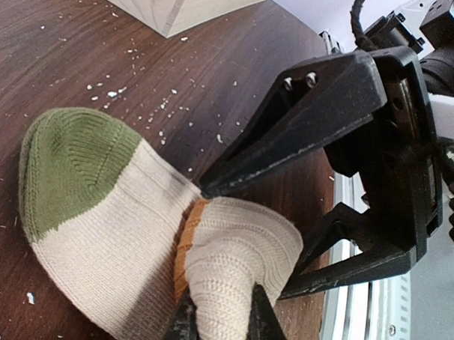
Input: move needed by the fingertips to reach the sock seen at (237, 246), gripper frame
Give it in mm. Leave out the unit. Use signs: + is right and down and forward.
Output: [+5, -24, +5]
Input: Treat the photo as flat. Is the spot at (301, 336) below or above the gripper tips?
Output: below
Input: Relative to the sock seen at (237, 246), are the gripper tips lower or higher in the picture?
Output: lower
